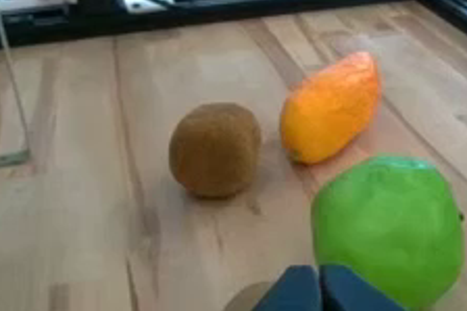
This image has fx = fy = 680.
Q: Were the two exactly the same model, which would appear bigger in this gripper's view, the green ball or the small orange fruit at column 332, row 103?
A: the green ball
Q: If the green ball were pushed to the right in the image, would it end up nearer the photo's centre?
A: no
Q: Does the green ball appear somewhere other than right of the photo's centre?
A: no
